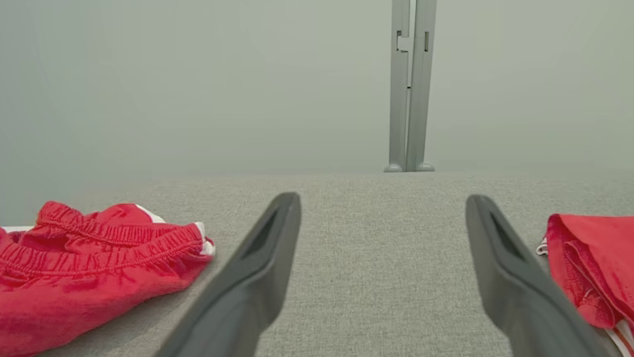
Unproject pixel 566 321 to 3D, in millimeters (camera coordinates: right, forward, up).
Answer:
(45, 66, -26)

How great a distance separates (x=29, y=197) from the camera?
0.885 meters

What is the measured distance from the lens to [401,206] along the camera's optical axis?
404 millimetres

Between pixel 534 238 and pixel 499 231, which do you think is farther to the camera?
pixel 534 238

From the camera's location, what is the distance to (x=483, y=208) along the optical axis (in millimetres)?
98

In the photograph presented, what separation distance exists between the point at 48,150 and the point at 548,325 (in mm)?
953

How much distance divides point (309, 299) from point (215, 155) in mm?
585

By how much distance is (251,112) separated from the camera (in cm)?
78.8

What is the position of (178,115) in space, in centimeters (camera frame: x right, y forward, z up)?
(-25.6, 79.6, 11.9)

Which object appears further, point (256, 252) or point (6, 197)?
point (6, 197)

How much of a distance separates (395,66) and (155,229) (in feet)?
1.781

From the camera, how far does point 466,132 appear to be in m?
0.787

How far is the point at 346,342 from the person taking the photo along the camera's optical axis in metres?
0.258

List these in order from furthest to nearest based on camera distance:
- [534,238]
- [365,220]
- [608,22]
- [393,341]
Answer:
[608,22]
[365,220]
[534,238]
[393,341]

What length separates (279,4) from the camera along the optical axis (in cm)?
70.2

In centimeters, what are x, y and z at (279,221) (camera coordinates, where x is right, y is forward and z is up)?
(-0.8, 9.5, -1.0)

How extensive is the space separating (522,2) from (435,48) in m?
0.173

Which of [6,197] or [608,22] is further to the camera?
[6,197]

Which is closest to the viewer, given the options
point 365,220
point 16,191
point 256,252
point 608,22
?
point 256,252

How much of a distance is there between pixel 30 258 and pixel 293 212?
0.266 metres

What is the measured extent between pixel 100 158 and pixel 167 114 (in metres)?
0.169

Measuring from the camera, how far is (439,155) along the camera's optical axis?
2.667 ft

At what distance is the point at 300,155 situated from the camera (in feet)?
2.701
